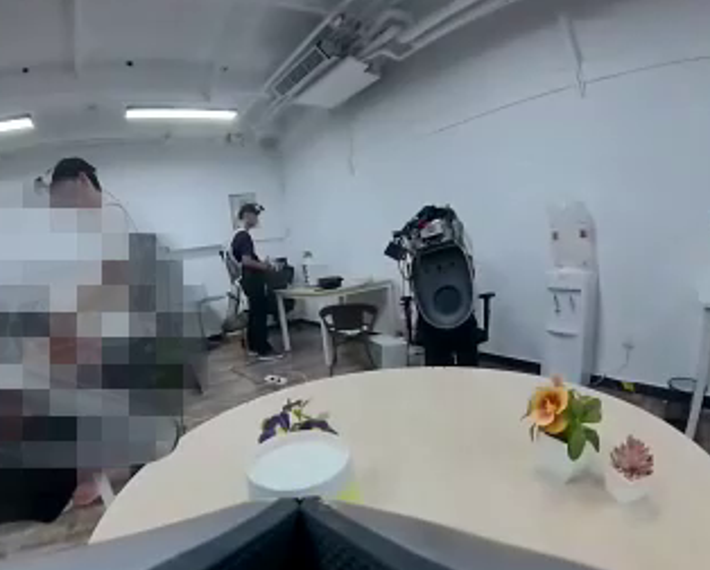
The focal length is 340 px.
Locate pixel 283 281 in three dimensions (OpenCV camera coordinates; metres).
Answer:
(-0.821, -0.049, 3.935)

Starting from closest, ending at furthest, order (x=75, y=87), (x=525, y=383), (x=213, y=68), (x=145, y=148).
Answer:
(x=525, y=383) → (x=75, y=87) → (x=213, y=68) → (x=145, y=148)

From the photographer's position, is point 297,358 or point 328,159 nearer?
point 297,358

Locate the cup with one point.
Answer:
[299, 464]

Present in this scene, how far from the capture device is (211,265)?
459.3cm

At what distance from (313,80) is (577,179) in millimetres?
2583

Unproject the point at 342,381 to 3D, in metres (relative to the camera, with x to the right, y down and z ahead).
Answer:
(-0.030, 0.262, 0.915)

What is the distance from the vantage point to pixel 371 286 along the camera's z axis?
11.589 ft

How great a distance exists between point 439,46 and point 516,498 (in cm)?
357.8

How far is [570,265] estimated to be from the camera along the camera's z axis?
223.8 cm

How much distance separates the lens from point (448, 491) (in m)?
0.435

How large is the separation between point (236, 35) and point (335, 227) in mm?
2452

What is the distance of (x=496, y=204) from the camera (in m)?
2.759

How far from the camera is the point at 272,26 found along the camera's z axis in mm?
2956

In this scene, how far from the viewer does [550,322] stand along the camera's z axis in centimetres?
230.7

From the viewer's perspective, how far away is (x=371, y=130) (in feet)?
12.307

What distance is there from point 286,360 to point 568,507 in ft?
11.304
